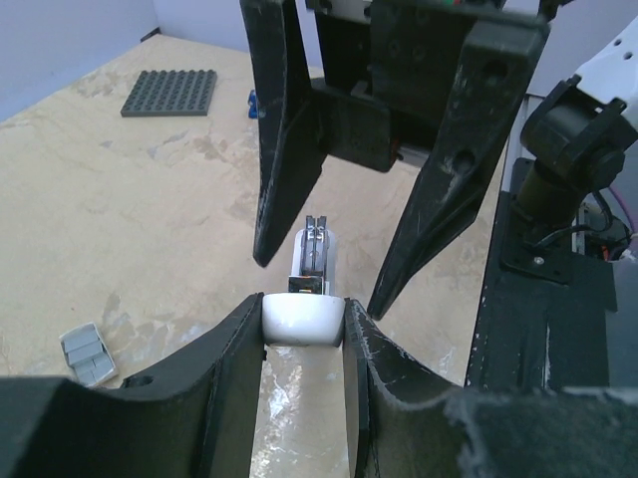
Input: Estimate the distance from the camera to the surface at <220, 278>.
[1] 39.6 centimeters
[2] 8.6 centimeters
[3] 85.0 centimeters
[4] 18.4 centimeters
Output: 1
Input: whats closer to the camera the black mount @ <532, 249> or the grey baseplate @ <170, 93>
[1] the black mount
[2] the grey baseplate
Output: 1
Input: For my depth test, please say which of the surface at <620, 354> and the surface at <401, 242> is the farther object.
[1] the surface at <620, 354>
[2] the surface at <401, 242>
Output: 1
Input: Tell me how far into the scene the surface at <252, 166> sits, measured from the camera.
[1] 51.3 centimeters
[2] 202.4 centimeters
[3] 402.0 centimeters
[4] 101.9 centimeters
Output: 1
Input: From where the camera sits, does the surface at <403, 370> lie nearer than the surface at <174, 431>?
[1] No
[2] Yes
Output: 1
Input: Let me know the depth of the surface at <321, 28>.
[1] 82.4 centimeters
[2] 37.7 centimeters
[3] 17.2 centimeters
Output: 3
Input: How far do you reckon the surface at <174, 431> is from the surface at <321, 28>?
[1] 9.5 centimeters
[2] 17.1 centimeters
Output: 2
